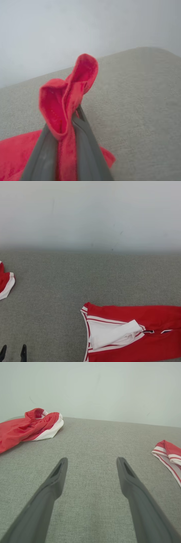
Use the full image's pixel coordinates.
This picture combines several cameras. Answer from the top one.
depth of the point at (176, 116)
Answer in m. 0.192 meters, roughly.
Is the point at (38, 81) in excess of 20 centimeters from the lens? Yes
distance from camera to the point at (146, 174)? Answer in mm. Somewhere near 139 millimeters.
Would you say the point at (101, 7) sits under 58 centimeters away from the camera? Yes
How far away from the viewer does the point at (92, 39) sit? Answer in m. 0.495 meters.
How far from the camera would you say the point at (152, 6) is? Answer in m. Around 0.481 meters.
